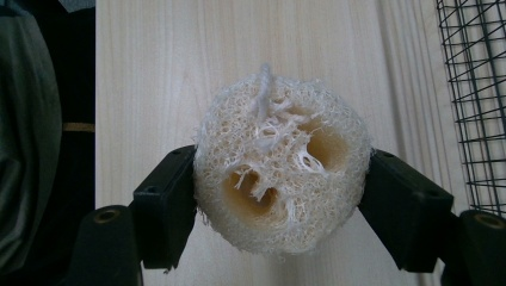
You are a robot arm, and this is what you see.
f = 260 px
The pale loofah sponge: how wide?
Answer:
Roughly 0.05 metres.
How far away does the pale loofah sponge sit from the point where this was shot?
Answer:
It's about 0.07 metres away.
